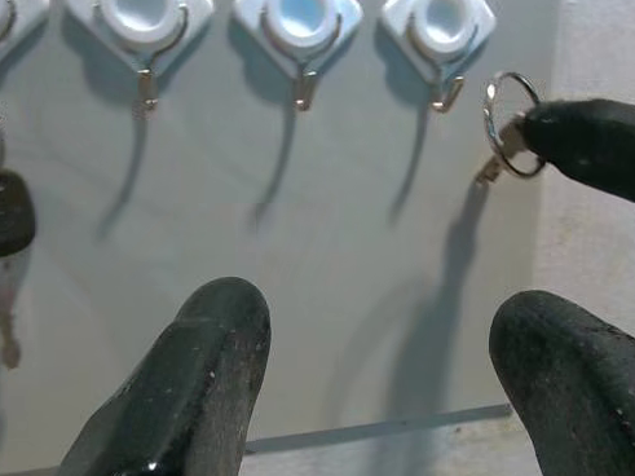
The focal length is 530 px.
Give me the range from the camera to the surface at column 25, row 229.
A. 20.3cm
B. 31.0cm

A

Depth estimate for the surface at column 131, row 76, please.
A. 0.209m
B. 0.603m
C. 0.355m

A

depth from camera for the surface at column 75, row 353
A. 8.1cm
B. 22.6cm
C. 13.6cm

B

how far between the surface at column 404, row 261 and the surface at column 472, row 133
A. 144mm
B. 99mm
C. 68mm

C

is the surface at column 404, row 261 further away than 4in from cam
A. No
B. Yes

B

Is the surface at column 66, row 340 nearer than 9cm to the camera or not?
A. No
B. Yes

A

